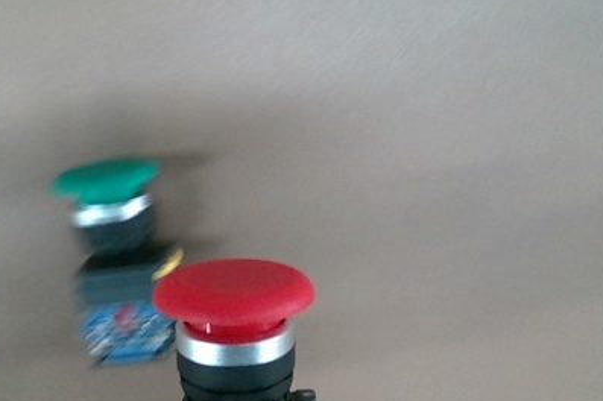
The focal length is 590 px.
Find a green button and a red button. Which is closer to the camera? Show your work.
Green button: at (113, 179), depth ≈ 22.6 cm
Red button: at (234, 299), depth ≈ 14.1 cm
Compare the depths: 14.1 < 22.6
Answer: red button
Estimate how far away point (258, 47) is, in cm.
23.1
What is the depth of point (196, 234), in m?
0.253
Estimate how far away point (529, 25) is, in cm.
23.1
